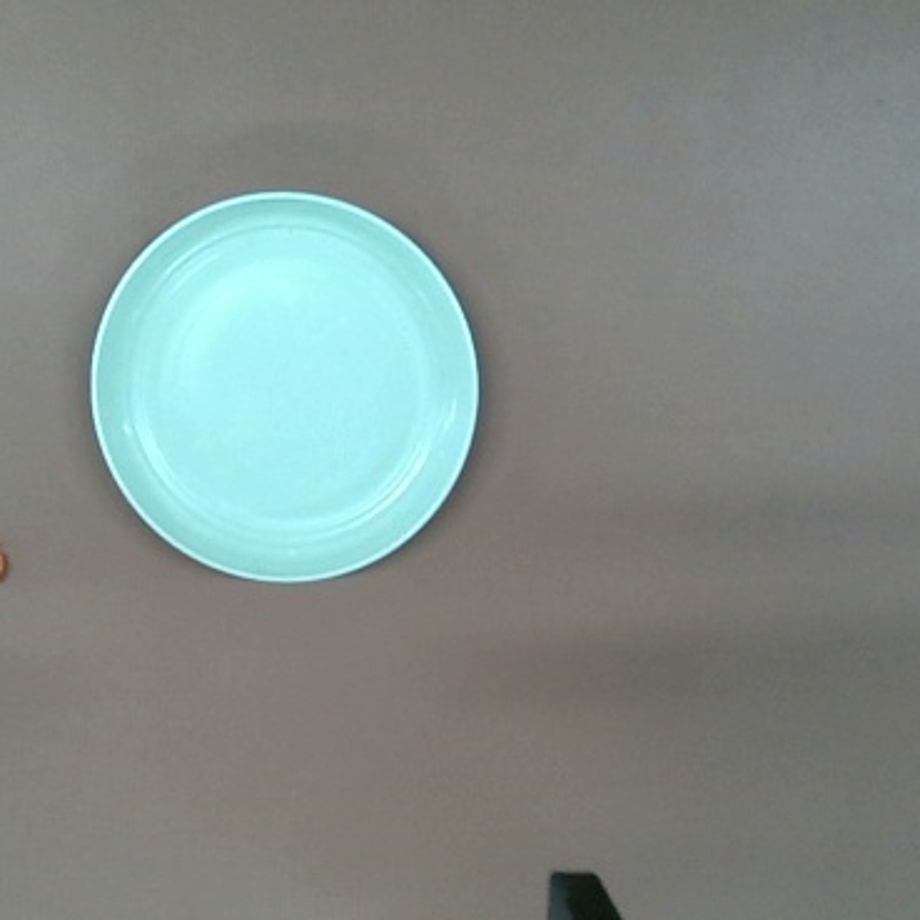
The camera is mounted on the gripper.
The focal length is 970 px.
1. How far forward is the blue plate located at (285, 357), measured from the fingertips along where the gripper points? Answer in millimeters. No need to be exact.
About 362mm.
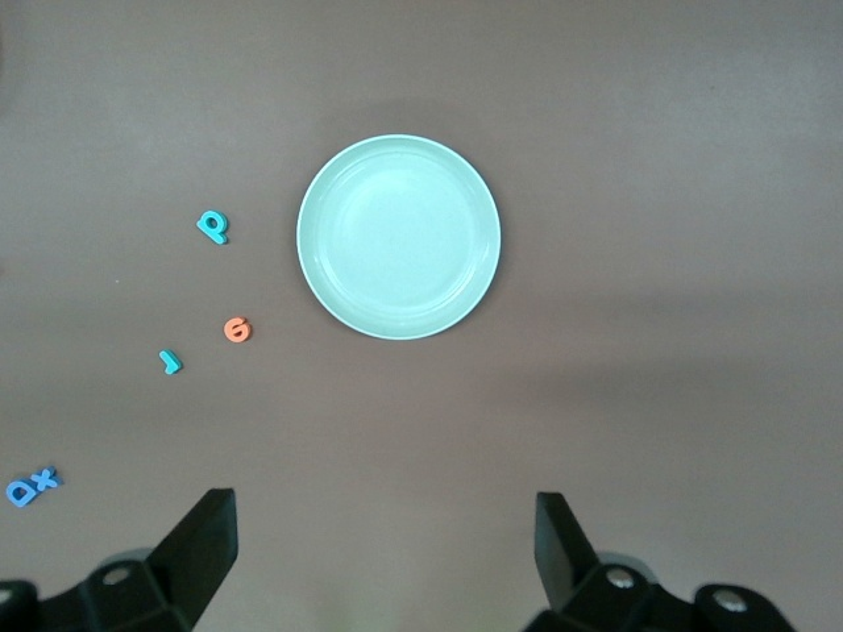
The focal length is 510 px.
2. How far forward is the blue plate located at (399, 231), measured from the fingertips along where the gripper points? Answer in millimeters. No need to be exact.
About 366mm.
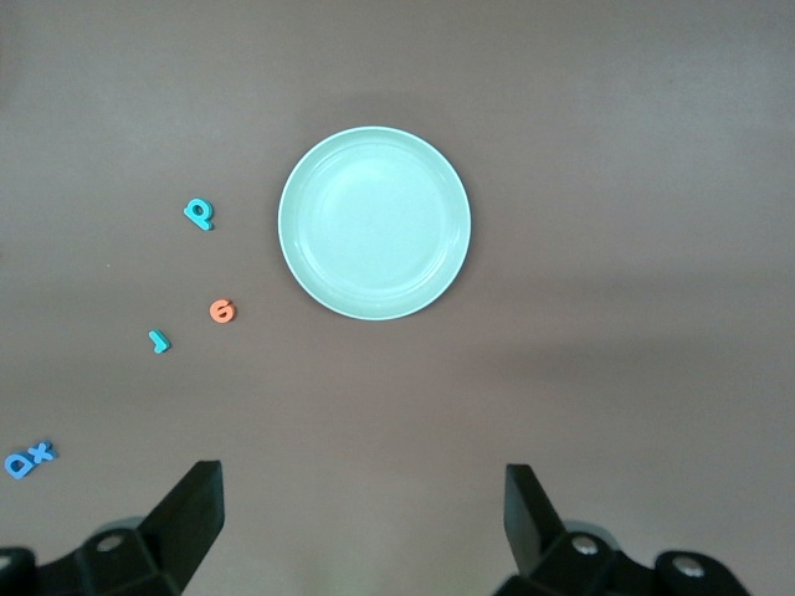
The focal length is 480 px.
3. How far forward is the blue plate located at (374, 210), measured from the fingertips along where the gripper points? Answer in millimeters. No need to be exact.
About 363mm.
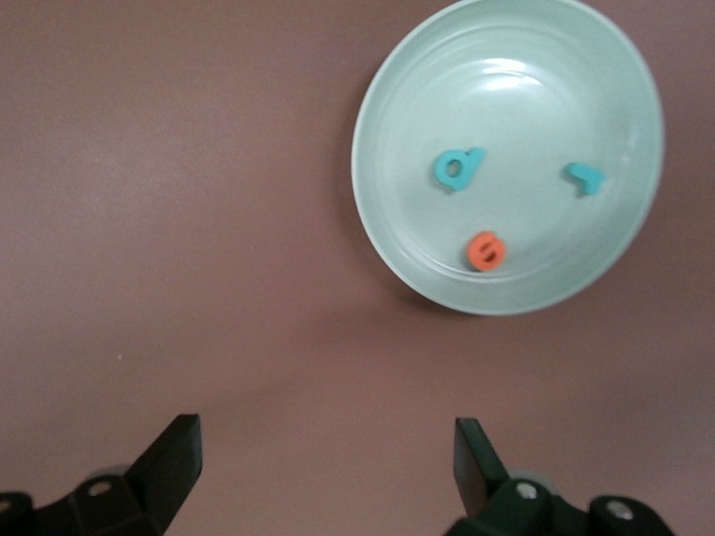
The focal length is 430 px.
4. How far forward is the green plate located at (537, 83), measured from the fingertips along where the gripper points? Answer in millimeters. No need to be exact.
About 135mm.
